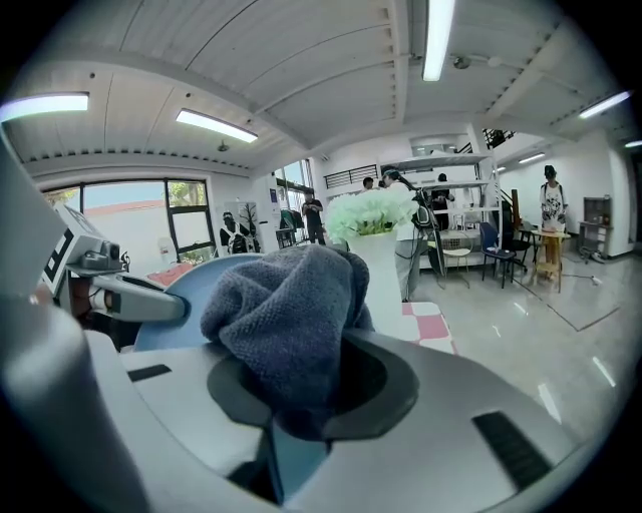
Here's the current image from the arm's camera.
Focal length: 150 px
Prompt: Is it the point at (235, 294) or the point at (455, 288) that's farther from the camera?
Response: The point at (455, 288) is deeper.

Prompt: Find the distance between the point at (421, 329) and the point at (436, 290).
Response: Around 76.3 inches, point to point.

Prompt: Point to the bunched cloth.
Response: (291, 321)

